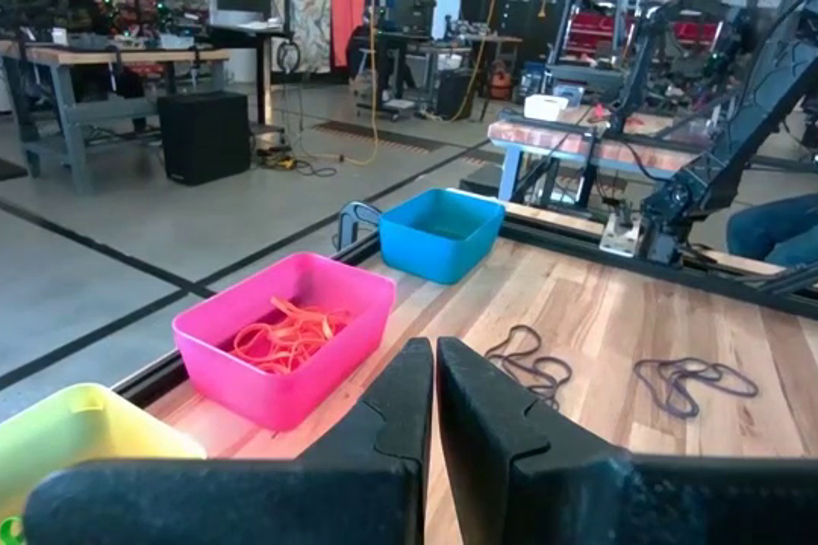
Looking at the picture, what's the actual width of the pink basket at column 273, row 398 (millimeters)? Answer in a sentence.
=> Width-wise, the pink basket at column 273, row 398 comes in at 202 millimetres.
Which object has the greater depth, the blue basket at column 421, row 252 or the yellow basket at column 84, row 424? Answer in a sentence.
=> In this photo, of the blue basket at column 421, row 252 and the yellow basket at column 84, row 424, the more distant one is the blue basket.
For this image, determine the depth of the pink basket at column 273, row 398. Measure in millimeters. Answer in a sentence.
=> The pink basket at column 273, row 398 sits 368 millimetres from the camera.
